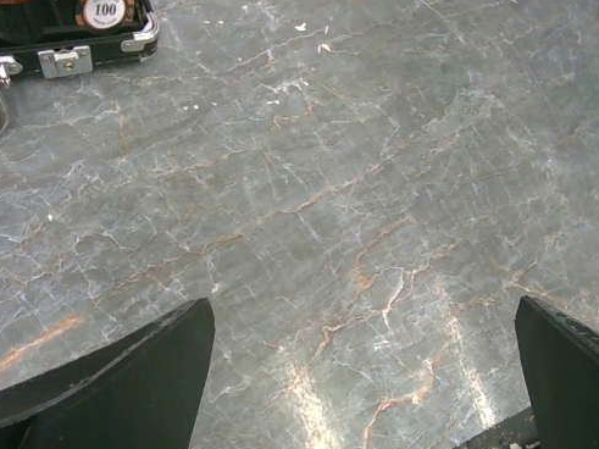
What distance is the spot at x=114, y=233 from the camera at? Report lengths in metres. around 0.348 metres
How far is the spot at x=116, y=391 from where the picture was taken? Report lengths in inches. around 3.7 inches
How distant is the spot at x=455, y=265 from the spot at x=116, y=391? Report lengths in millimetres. around 355 millimetres
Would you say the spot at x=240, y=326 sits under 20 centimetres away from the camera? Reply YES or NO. NO
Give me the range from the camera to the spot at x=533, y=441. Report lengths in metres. around 0.392 metres
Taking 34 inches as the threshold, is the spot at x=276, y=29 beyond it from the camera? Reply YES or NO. NO
